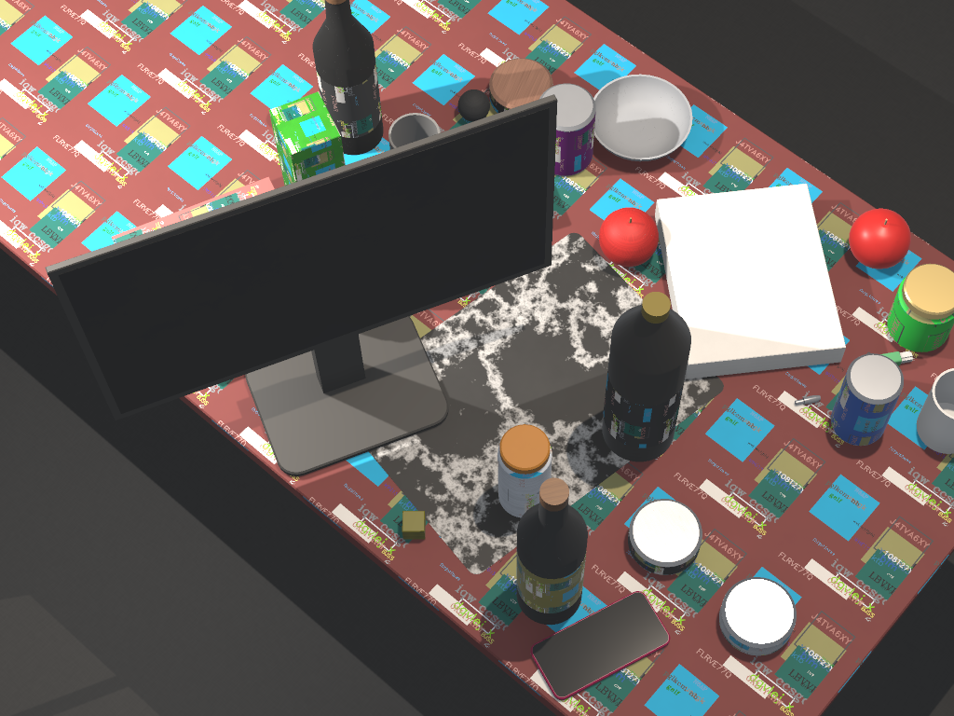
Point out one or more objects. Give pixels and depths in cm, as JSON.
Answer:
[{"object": "can", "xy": [518, 83], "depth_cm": 235.3}, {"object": "box", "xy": [749, 280], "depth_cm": 220.1}]

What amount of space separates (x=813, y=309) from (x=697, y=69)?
4.015ft

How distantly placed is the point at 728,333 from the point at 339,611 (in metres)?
0.951

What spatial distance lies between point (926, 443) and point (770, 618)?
0.313 metres

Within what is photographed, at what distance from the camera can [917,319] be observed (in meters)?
2.128

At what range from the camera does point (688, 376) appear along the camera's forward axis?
217.6 centimetres

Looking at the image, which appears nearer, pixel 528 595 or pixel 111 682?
pixel 528 595

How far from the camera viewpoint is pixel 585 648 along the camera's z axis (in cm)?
201.9

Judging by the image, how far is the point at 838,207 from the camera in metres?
2.295

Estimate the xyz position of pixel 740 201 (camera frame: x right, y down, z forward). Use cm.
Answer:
(33.5, -19.9, 225.4)

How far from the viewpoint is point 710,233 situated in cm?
223.3

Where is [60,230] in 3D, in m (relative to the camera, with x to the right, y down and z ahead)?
(-0.542, -0.165, 2.301)

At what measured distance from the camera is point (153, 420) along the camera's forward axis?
9.813ft

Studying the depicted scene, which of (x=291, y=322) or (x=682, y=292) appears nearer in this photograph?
(x=291, y=322)

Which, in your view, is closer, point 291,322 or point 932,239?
point 291,322

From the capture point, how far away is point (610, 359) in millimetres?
1976

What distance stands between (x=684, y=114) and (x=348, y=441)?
2.079 feet

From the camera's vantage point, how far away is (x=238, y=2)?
2.468 m
